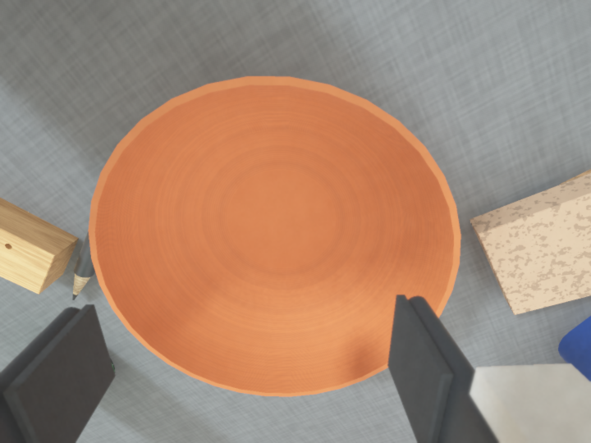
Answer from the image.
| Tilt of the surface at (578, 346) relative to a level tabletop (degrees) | 90 degrees |
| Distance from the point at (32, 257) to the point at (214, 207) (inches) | 5 inches |
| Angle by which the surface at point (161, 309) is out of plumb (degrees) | 21 degrees |
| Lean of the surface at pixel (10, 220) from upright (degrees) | 0 degrees |
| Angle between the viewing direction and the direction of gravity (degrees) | 25 degrees |
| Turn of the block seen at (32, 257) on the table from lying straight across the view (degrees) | 34 degrees |
